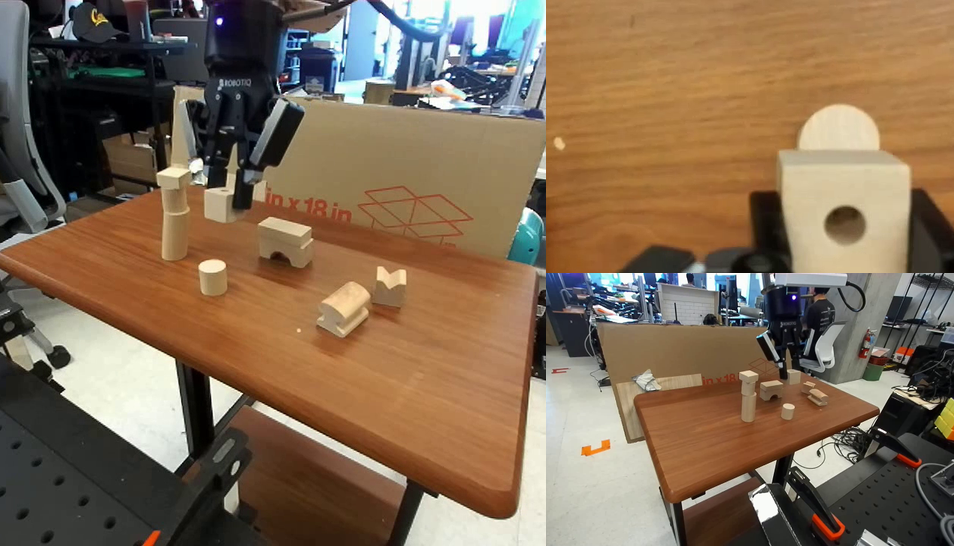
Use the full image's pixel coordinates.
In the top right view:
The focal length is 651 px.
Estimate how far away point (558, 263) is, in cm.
27.7
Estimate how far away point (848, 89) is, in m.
0.268
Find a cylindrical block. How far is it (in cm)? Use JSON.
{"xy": [839, 129], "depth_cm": 23.4}
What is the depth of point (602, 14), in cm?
27.7
